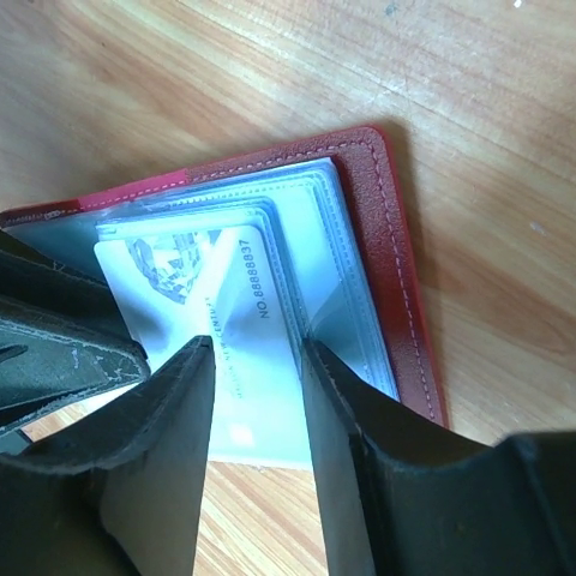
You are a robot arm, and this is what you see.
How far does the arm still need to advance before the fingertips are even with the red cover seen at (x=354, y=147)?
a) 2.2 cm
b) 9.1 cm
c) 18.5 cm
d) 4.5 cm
a

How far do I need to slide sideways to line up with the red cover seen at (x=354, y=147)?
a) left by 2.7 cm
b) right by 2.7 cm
b

